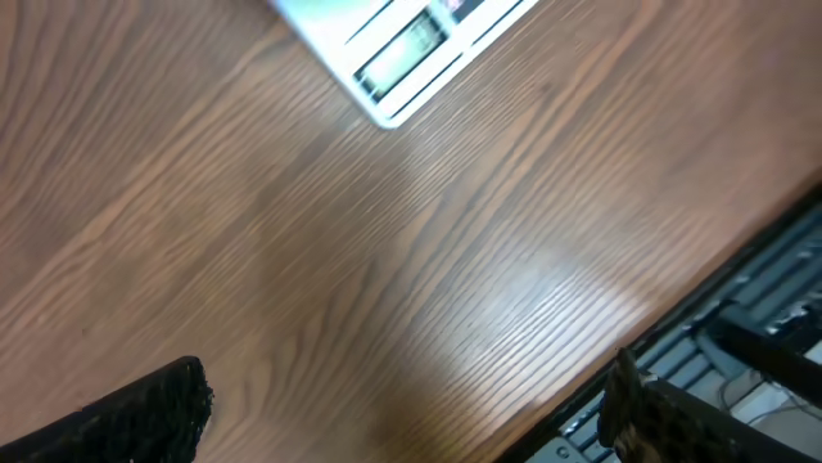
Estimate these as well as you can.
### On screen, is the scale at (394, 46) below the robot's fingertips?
No.

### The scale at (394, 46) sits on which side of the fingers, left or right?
Left.

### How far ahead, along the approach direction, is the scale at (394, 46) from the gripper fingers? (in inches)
8.9 inches.

